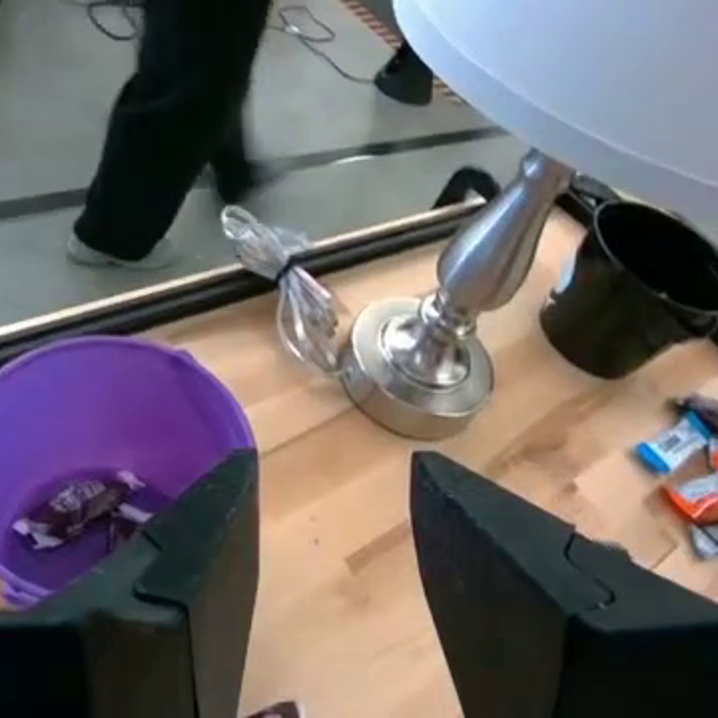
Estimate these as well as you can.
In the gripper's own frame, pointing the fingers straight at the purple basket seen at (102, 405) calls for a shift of 116 mm to the left and 99 mm down.
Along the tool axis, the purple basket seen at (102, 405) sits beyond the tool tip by 258 mm.
